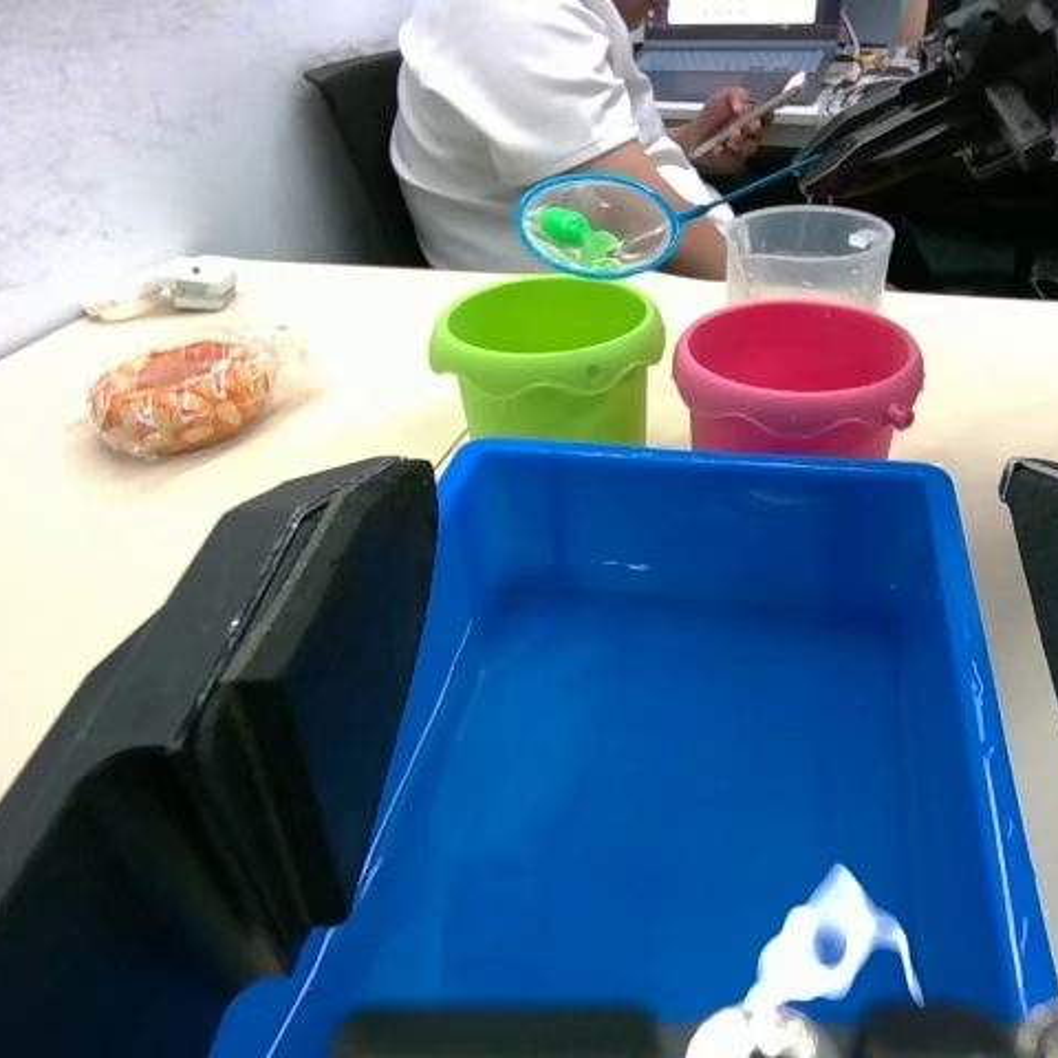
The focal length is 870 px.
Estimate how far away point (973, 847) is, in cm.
18.6
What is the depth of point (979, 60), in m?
0.309
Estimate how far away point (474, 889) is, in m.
0.241
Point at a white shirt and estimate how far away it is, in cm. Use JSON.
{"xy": [530, 109], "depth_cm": 82.9}
